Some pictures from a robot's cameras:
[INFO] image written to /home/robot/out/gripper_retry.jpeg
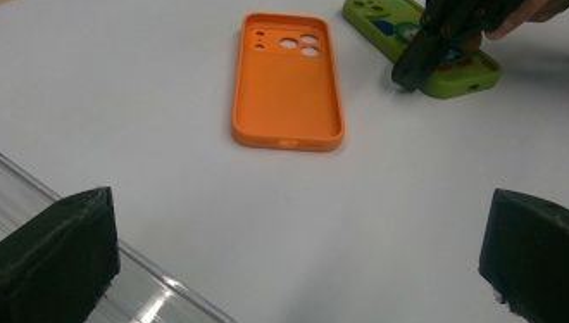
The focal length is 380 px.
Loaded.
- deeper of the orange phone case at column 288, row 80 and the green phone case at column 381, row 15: the green phone case
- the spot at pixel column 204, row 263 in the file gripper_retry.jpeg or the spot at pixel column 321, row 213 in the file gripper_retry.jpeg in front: the spot at pixel column 204, row 263 in the file gripper_retry.jpeg
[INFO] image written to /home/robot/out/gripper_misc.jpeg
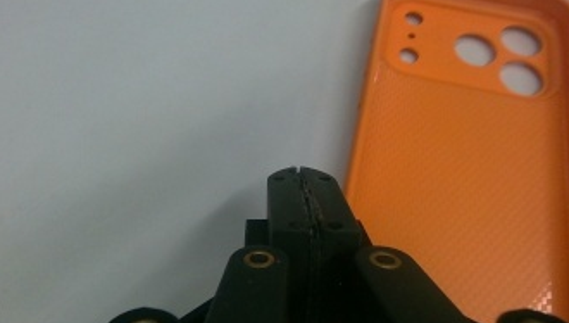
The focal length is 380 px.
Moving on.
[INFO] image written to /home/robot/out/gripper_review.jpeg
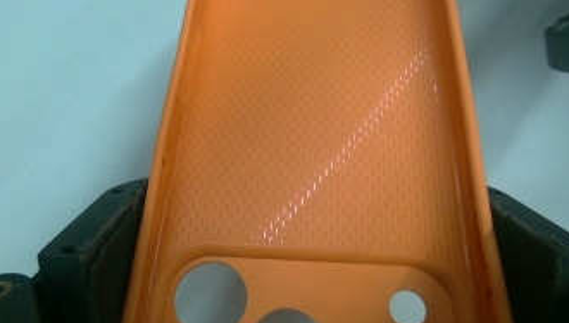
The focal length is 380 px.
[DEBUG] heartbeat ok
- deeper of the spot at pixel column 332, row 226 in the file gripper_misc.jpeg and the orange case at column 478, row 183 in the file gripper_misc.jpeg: the orange case at column 478, row 183 in the file gripper_misc.jpeg
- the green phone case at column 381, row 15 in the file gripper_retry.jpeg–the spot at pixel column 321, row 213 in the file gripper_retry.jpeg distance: 23 cm
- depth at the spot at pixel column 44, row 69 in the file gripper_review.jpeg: 17 cm
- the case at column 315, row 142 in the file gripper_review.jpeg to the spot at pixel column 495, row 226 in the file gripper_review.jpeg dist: 4 cm
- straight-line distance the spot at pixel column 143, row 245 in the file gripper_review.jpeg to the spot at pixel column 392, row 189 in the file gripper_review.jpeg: 5 cm
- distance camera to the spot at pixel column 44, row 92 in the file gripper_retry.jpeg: 26 cm
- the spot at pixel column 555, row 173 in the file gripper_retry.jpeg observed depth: 26 cm
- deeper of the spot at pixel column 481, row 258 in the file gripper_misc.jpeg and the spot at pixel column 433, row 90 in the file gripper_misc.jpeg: the spot at pixel column 433, row 90 in the file gripper_misc.jpeg
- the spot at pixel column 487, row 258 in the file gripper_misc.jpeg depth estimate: 12 cm
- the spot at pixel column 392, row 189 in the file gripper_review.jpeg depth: 8 cm
